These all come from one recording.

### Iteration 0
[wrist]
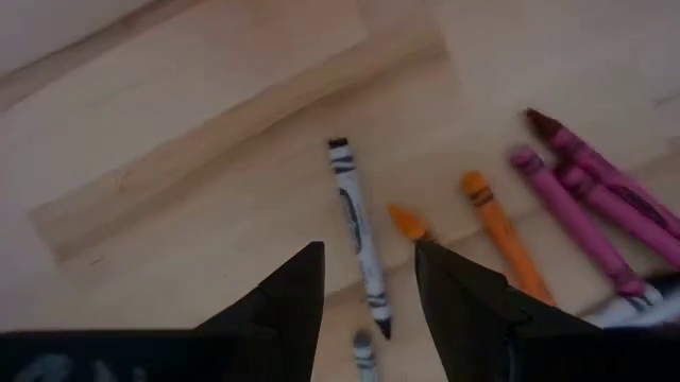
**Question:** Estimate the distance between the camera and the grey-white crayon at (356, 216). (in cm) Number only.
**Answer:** 15.1

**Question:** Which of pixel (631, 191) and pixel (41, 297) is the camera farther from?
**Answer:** pixel (41, 297)


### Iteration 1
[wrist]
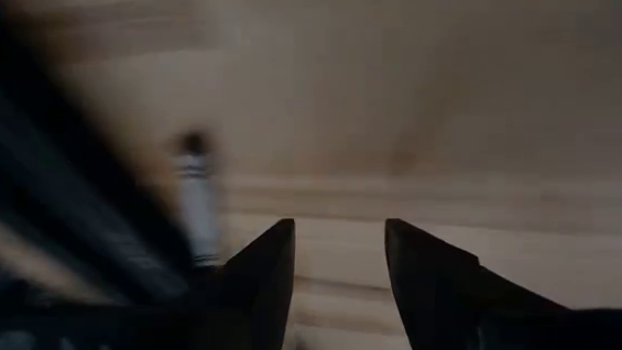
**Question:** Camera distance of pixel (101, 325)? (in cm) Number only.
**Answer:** 3.4

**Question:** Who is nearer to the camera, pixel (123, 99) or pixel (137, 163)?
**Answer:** pixel (123, 99)


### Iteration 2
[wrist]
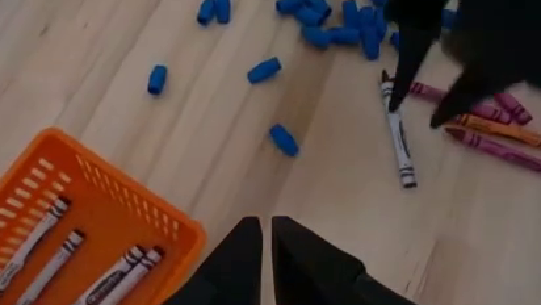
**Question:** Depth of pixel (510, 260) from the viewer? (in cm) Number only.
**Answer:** 30.1

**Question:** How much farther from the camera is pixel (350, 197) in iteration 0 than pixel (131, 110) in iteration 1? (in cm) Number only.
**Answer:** 4.1

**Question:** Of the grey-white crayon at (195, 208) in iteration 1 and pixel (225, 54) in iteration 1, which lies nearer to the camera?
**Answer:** pixel (225, 54) in iteration 1

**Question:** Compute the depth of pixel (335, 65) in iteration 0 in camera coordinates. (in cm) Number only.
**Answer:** 14.0

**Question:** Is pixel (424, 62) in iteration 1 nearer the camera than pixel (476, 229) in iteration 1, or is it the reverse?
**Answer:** pixel (424, 62) in iteration 1

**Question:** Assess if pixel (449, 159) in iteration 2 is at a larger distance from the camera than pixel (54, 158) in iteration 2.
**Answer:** yep

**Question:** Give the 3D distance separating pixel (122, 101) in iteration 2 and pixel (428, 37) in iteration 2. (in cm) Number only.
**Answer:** 20.2

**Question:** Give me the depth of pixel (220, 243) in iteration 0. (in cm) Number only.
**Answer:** 15.7

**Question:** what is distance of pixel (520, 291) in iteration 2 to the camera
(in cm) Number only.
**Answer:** 29.6

